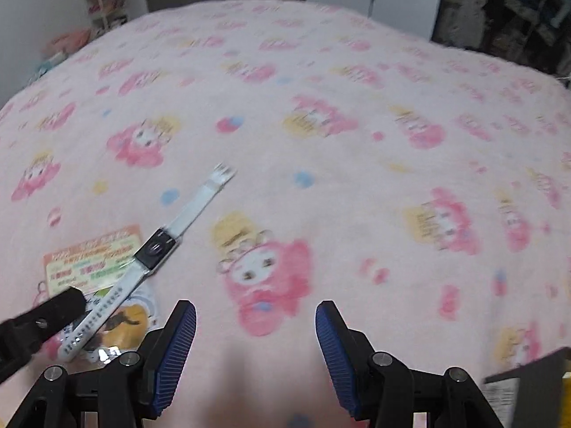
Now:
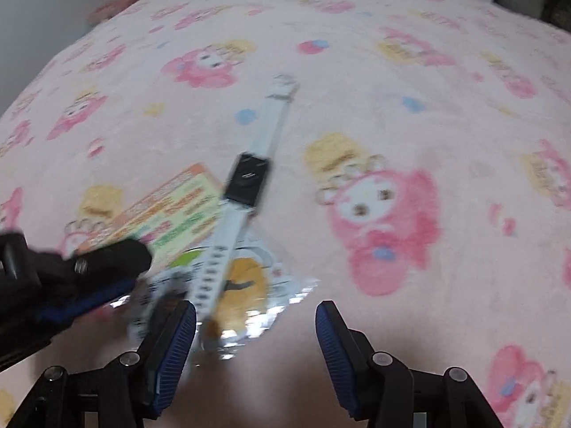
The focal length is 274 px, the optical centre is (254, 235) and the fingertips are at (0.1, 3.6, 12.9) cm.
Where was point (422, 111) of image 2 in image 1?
[312, 185]
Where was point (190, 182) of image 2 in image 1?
[126, 239]
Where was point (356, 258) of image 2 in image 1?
[243, 310]
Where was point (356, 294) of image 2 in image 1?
[243, 336]
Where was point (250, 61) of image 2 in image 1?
[175, 140]
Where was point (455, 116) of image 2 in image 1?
[344, 184]
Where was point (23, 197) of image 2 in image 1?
out of view
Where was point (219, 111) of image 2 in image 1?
[149, 191]
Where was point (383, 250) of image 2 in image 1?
[264, 304]
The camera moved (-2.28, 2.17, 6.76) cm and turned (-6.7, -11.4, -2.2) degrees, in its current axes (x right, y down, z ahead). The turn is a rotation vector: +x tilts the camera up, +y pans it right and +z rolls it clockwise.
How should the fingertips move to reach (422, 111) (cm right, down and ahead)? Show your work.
In image 1: (312, 185)
Lens distortion: too large to triangulate
Depth ≈ 16.6 cm
Right of the camera ≈ 12.9 cm
Down from the camera ≈ -9.5 cm
Offset = (right, down, depth) − fingertips = (12.9, -9.5, 16.6) − (0.1, 3.6, 12.9) = (12.8, -13.1, 3.7) cm
Between the fingers? no
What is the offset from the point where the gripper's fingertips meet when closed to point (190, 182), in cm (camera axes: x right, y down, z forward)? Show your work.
In image 1: (126, 239)
Lens distortion: too large to triangulate
Depth ≈ 17.3 cm
Right of the camera ≈ -4.2 cm
Down from the camera ≈ -3.4 cm
Offset = (right, down, depth) − fingertips = (-4.2, -3.4, 17.3) − (0.1, 3.6, 12.9) = (-4.3, -7.0, 4.4) cm
Between the fingers? no
